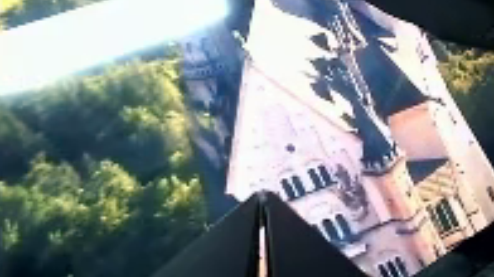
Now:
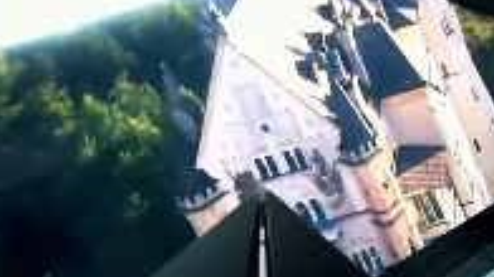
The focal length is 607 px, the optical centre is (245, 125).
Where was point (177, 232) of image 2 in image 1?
hidden
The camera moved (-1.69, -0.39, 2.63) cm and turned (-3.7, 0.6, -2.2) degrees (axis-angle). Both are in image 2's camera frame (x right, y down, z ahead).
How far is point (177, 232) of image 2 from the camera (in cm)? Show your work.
Match in image 1: hidden, so can't triangulate
Depth by eye ≈ 49.8 cm
